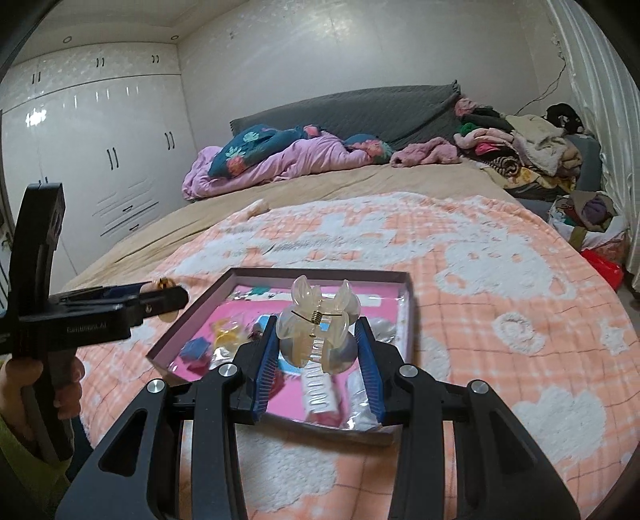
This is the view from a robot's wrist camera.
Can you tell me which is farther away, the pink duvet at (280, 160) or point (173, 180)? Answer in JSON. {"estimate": "point (173, 180)"}
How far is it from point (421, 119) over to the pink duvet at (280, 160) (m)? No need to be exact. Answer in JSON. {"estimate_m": 1.2}
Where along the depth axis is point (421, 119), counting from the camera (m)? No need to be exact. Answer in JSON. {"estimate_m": 1.6}
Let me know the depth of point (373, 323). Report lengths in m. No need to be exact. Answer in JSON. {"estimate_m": 0.2}
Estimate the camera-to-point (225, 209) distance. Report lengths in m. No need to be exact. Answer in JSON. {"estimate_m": 1.1}
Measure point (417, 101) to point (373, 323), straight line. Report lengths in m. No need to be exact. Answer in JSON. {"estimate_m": 2.0}
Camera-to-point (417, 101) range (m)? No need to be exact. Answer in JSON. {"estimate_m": 1.5}
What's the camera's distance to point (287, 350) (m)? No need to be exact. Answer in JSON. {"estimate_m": 0.1}
